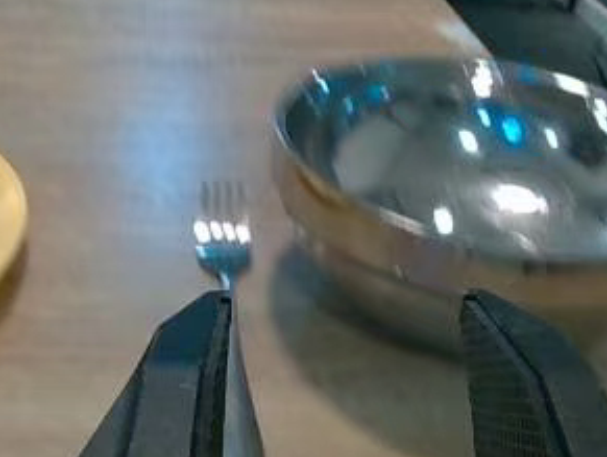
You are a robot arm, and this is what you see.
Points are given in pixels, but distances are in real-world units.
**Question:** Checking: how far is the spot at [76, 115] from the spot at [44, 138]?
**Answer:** They're about 0.035 m apart.

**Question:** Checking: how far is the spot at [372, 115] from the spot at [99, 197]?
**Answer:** They're about 0.128 m apart.

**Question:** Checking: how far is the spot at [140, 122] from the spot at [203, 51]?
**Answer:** They're about 0.127 m apart.

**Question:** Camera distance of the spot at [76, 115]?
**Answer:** Estimated at 0.451 m.

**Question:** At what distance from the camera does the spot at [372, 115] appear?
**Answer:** 0.349 m.

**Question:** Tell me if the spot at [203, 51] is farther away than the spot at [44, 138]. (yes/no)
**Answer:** Yes.

